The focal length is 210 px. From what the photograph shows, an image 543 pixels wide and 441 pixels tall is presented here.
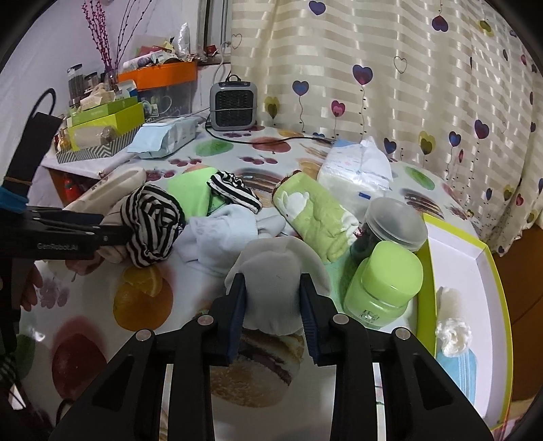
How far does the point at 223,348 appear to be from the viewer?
0.214 feet

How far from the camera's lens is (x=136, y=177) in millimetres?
271

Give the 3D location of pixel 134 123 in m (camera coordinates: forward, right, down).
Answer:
(0.471, -0.406, -0.311)

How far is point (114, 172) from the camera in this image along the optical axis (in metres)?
0.316

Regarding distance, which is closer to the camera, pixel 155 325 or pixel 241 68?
pixel 155 325

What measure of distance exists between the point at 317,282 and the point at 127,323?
162 mm

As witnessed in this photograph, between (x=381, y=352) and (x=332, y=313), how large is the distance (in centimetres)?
2.9

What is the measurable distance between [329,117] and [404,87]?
25.8 centimetres

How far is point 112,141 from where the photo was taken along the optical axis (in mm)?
379

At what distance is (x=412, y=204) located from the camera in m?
0.309

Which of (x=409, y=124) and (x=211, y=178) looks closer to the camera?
(x=211, y=178)

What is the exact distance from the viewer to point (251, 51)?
0.419m

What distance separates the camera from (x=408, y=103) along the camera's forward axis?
16.74 inches

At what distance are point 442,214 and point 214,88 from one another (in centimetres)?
56.4

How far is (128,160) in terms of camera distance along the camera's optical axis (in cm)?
36.0

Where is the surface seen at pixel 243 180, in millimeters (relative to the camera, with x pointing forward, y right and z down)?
(307, -40, -70)

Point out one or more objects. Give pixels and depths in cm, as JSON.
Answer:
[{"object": "pale grey sock", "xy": [275, 271], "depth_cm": 10.7}]
